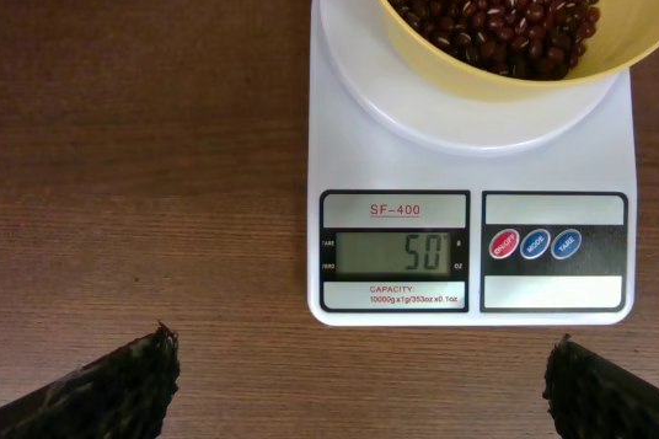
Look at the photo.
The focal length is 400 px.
<question>How far is it, along the gripper's heading, from the fingertips to the white scale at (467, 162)? Tell me briefly.</question>
<answer>Something like 10.5 centimetres.</answer>
<question>Gripper-to-white scale alignment offset, please. Reply in plain English.</question>
<answer>Needs 4.6 centimetres right and 1.5 centimetres up to point at the white scale.</answer>
